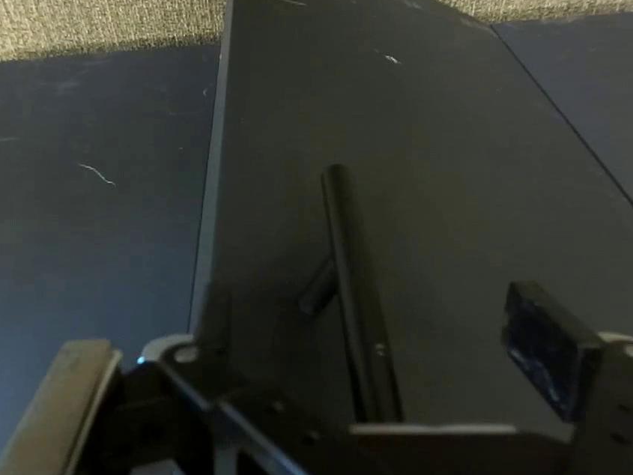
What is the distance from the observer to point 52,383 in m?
0.10

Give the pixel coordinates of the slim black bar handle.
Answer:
(353,265)

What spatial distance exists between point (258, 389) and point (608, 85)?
59.0cm

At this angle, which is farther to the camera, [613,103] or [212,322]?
[613,103]

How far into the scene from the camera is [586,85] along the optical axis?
576 millimetres

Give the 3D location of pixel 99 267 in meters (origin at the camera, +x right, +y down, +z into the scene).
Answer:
(-0.154, 0.021, 0.379)

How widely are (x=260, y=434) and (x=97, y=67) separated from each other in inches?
25.93

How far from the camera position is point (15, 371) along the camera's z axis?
1.027 feet

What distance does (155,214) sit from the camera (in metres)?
0.42

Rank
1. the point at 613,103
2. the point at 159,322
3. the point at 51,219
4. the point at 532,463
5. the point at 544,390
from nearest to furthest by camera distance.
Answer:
the point at 532,463, the point at 544,390, the point at 159,322, the point at 51,219, the point at 613,103

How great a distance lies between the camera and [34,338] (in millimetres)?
332

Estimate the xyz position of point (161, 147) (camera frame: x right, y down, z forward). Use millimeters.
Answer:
(-143, -83, 500)

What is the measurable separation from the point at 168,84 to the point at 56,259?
0.29 meters

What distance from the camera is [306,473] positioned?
0.249 ft

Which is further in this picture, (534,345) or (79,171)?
(79,171)

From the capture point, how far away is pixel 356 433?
0.315 ft

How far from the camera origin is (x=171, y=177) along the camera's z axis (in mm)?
463

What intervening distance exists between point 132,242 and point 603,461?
0.37 meters
